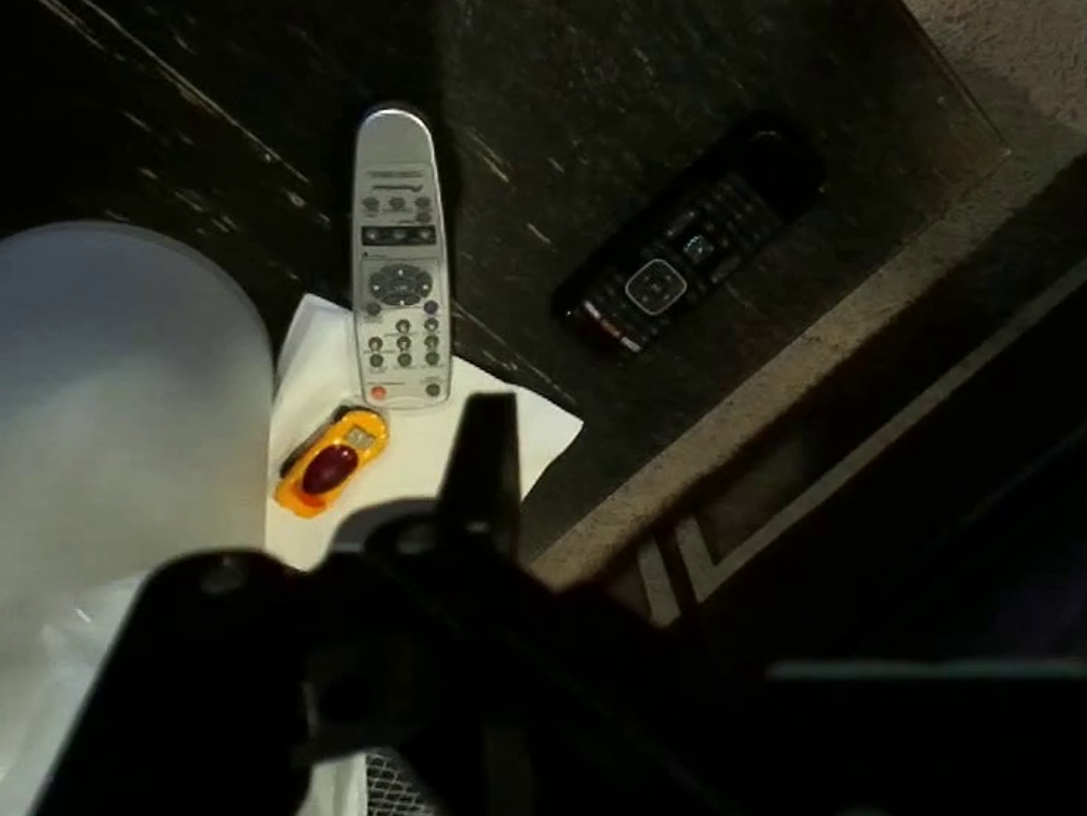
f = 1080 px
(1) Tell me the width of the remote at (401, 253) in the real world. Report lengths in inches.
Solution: Looks like 1.7 in.
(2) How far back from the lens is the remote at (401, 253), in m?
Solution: Roughly 0.516 m from the viewpoint.
